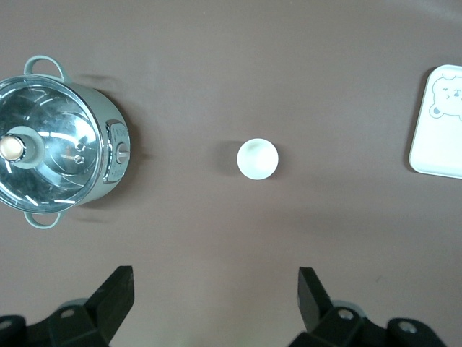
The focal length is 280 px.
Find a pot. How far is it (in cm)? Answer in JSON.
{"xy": [65, 140], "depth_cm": 53.6}
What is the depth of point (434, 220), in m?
0.61
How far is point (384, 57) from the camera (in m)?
0.57
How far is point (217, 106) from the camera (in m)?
0.60
